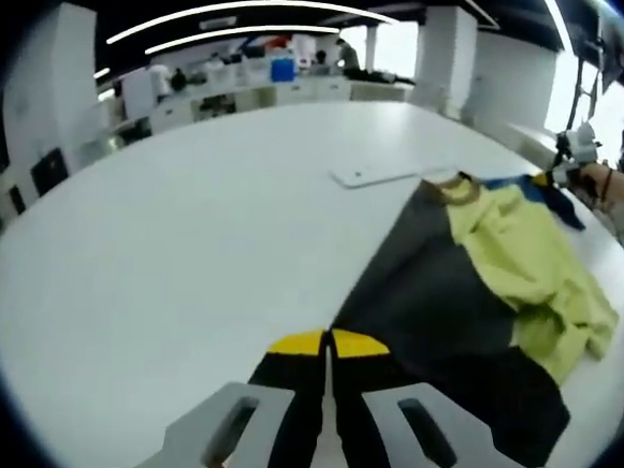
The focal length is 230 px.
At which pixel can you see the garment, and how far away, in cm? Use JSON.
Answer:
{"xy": [479, 294], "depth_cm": 14.2}

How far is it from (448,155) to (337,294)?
1.366 feet

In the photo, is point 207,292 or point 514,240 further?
point 514,240

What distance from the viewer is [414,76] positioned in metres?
3.60

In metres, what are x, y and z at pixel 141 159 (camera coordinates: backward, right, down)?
(-0.430, -0.430, -0.184)

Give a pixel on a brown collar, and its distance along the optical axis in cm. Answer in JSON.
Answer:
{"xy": [459, 190], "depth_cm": 28.0}

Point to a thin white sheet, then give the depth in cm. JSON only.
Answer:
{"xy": [375, 176], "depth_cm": 31.0}

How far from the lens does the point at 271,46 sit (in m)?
3.96

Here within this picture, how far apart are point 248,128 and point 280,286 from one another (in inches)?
18.57

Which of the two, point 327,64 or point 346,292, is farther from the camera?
point 327,64

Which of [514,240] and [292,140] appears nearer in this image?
[514,240]

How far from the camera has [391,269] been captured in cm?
17.8

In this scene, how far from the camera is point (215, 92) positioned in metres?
1.57

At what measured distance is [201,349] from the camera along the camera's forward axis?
5.26 inches

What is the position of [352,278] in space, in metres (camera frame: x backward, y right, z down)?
(-0.181, 0.033, 0.036)

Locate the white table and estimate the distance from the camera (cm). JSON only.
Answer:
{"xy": [167, 240], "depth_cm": 21.6}

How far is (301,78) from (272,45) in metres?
3.80

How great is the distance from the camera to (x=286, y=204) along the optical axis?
26.0 cm

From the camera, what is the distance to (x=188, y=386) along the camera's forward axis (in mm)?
111

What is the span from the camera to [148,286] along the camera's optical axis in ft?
0.56

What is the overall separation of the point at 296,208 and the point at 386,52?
19.029 feet
